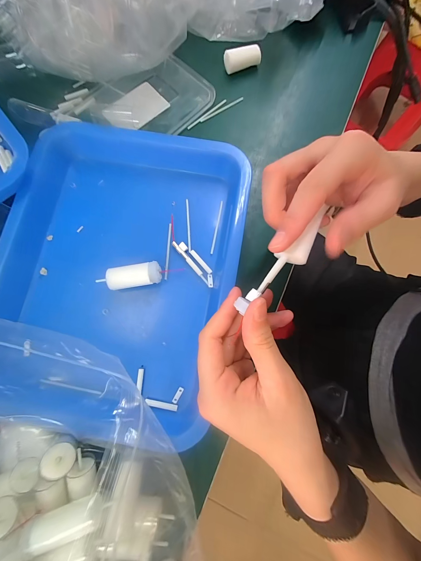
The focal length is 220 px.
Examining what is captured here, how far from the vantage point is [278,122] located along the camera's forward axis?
26.4 cm

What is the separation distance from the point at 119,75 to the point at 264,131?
0.190 meters

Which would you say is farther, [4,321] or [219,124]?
[219,124]

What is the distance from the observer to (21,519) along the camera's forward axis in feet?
0.519

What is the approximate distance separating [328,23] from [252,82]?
0.440ft

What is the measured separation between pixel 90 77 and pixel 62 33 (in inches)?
1.57

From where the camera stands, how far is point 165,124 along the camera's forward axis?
0.860ft

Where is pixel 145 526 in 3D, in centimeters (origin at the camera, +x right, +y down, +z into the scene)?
(-4.9, 18.7, 16.6)

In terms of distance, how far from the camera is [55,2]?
225 millimetres

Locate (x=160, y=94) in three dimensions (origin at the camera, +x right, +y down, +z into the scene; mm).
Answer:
(-61, -229, 270)

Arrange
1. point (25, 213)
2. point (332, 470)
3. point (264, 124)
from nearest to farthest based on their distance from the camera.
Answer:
point (332, 470) → point (25, 213) → point (264, 124)

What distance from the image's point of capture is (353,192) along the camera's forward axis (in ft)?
0.492

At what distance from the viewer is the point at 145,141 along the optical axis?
22.6cm

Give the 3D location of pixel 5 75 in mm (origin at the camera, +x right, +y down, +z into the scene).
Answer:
(-263, -263, 280)

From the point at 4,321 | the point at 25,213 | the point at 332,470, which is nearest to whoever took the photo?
the point at 332,470

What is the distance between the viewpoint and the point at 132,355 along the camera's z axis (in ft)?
0.687

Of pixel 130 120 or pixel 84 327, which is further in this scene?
pixel 130 120

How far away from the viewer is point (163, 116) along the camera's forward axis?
265 mm

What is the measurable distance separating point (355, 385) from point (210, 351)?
25.5 centimetres

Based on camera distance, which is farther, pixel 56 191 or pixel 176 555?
pixel 56 191

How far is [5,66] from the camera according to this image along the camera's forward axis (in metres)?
0.280

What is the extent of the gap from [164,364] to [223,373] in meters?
0.095

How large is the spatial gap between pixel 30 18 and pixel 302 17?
11.52 inches
